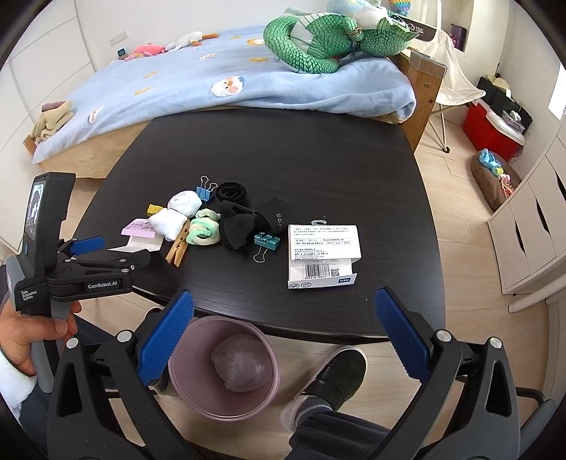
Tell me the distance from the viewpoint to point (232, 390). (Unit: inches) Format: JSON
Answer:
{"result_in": 16.7}
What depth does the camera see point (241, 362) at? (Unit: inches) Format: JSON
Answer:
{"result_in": 18.2}
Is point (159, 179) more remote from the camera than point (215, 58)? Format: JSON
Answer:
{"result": false}
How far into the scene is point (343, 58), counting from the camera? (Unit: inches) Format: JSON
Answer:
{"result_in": 17.9}
